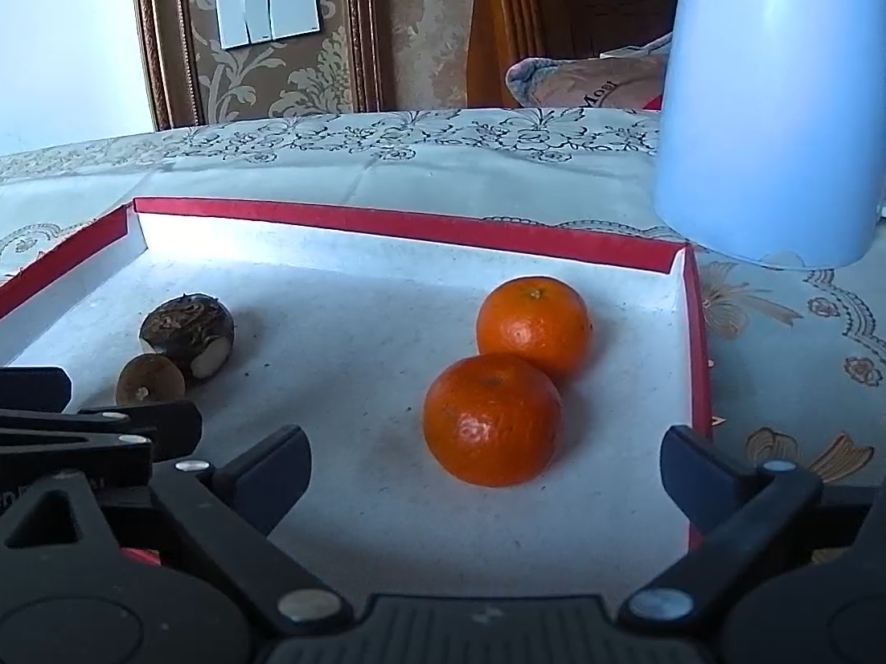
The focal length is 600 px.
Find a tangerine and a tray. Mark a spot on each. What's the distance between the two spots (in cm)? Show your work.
Tangerine: at (492, 415), depth ≈ 16.9 cm
Tray: at (349, 305), depth ≈ 27.2 cm
Gap in the image plane ≈ 7.0 cm
Depth gap = 27.2 - 16.9 = 10.3 cm
Straight-line distance = sqrt(gap in the image plane^2 + depth gap^2) = sqrt(7.0^2 + 10.3^2) = 12.5 cm
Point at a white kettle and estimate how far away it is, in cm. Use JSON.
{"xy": [786, 125], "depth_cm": 27.7}
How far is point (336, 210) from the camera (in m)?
0.291
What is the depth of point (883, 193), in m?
0.303
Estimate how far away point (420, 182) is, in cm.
40.6
